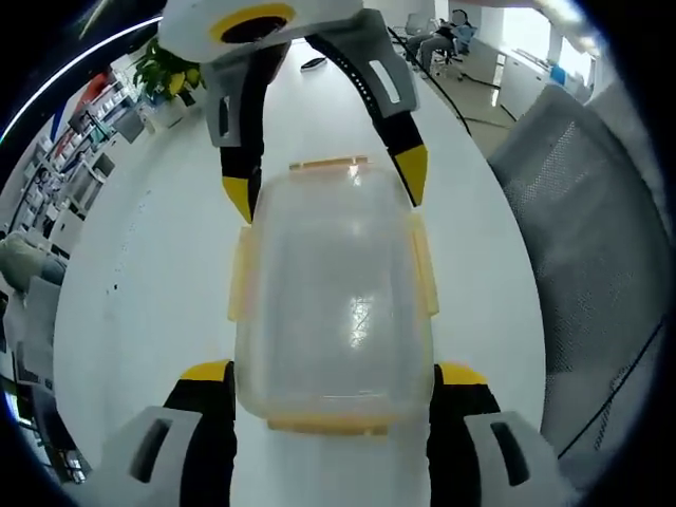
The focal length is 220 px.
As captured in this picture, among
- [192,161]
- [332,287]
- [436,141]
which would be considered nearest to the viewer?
[332,287]

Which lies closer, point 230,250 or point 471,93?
point 230,250

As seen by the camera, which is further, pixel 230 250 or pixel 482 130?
pixel 482 130

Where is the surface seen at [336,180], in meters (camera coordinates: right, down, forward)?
(0.002, -0.071, 0.185)

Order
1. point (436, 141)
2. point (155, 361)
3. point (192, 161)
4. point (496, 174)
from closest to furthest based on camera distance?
point (155, 361) → point (496, 174) → point (436, 141) → point (192, 161)

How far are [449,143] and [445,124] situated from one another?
6.1 cm

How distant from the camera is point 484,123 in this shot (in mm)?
1405

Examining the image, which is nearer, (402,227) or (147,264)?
(402,227)

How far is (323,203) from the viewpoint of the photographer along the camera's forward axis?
18.1 centimetres

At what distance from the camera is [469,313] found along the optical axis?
167mm

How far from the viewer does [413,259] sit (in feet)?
0.511

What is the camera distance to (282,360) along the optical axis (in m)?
0.138

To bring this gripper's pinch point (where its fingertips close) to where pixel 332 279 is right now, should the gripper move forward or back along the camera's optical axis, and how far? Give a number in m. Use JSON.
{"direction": "forward", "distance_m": 0.036}

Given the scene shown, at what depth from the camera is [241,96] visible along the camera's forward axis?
0.311 ft

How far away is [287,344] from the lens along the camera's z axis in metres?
0.144

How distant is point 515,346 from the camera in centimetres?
14.4

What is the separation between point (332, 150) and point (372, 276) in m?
0.202

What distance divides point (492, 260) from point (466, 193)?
8.6 cm

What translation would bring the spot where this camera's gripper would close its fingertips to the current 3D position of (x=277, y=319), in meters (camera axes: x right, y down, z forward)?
(-0.038, -0.009, 0.028)

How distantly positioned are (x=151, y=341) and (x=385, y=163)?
36.9 centimetres

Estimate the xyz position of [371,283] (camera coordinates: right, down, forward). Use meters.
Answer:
(0.026, 0.015, 0.155)

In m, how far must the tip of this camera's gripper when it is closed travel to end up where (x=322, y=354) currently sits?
0.018

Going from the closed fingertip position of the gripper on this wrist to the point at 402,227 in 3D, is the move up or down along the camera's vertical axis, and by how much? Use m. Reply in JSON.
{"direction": "up", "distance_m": 0.077}

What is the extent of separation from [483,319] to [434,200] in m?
0.134

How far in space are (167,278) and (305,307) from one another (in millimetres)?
208

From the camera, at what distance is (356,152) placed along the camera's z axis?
0.268 metres

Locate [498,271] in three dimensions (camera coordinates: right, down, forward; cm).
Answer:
(16.1, 1.0, 17.7)
